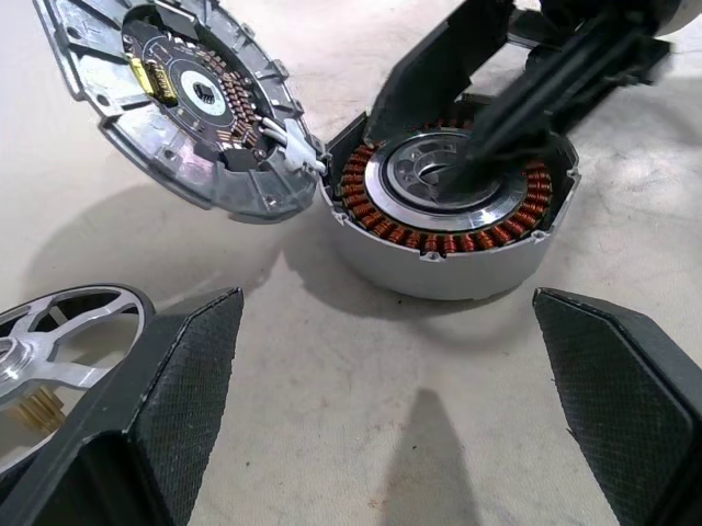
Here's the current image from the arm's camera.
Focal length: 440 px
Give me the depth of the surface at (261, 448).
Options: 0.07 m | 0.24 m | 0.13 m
0.13 m
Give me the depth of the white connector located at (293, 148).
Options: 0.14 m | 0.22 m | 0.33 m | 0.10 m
0.14 m
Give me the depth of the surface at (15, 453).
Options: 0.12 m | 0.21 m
0.12 m
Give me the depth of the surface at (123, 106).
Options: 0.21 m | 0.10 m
0.10 m
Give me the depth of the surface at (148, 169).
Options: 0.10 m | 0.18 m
0.10 m
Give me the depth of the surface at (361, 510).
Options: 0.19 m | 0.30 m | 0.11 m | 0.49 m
0.11 m
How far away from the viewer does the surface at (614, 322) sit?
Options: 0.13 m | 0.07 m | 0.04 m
0.07 m
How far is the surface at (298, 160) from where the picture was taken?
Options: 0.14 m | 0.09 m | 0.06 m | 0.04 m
0.14 m
